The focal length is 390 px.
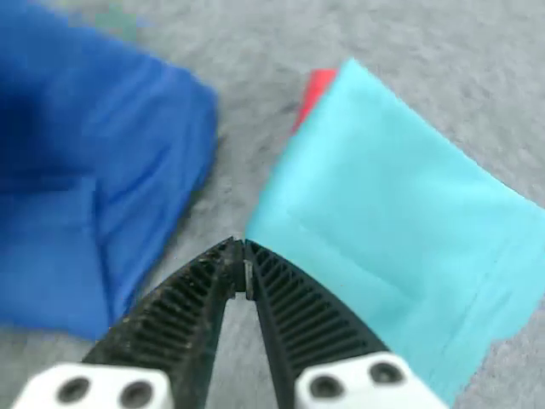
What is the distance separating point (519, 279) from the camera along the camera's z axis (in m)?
0.22

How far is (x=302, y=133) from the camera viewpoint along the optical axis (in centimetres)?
20.8

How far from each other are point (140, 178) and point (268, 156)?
3.15 inches

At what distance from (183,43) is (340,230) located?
14.3 cm

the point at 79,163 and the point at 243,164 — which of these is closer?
the point at 79,163

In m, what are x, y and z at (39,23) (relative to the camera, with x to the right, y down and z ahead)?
(-0.112, -0.086, 0.189)

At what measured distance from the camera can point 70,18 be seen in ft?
0.69

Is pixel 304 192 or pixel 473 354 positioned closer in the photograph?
pixel 304 192

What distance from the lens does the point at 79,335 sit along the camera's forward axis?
208mm

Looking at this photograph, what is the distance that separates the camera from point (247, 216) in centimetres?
24.2

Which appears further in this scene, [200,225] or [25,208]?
[200,225]

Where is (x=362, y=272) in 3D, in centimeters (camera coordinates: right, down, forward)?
(4.9, 3.8, 20.3)

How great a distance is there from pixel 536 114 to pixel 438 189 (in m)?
0.19

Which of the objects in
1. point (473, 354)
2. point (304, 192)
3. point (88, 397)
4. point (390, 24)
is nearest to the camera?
point (88, 397)

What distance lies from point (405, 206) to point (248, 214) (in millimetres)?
93

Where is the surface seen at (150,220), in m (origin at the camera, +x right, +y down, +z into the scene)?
(-0.066, 0.012, 0.218)

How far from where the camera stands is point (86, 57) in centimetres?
20.2

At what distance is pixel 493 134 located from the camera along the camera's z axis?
1.039 ft

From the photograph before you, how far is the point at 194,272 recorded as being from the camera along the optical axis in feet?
0.38

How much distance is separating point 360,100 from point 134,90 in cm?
12.6

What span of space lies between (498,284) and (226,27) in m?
0.22

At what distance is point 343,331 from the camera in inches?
3.54

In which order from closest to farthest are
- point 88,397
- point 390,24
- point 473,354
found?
point 88,397
point 473,354
point 390,24
